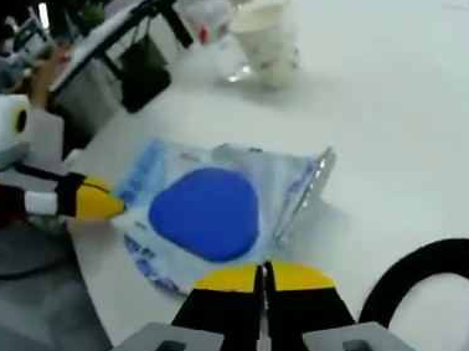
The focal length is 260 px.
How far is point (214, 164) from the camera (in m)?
0.213
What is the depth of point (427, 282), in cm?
11.3
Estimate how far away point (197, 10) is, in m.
0.267
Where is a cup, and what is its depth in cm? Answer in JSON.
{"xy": [263, 30], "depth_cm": 23.0}
